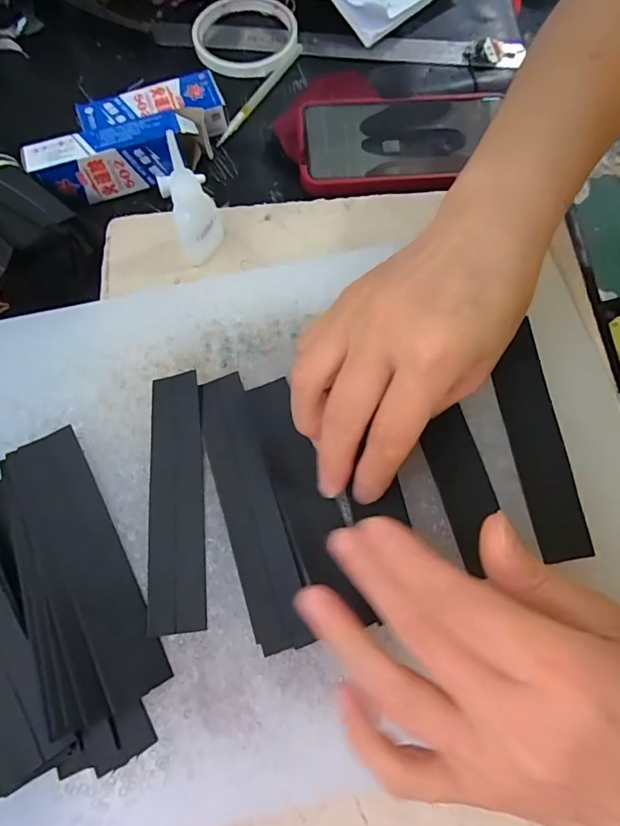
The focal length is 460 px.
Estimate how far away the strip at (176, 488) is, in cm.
22.5
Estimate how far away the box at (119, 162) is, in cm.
32.5
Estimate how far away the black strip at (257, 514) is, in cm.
22.2
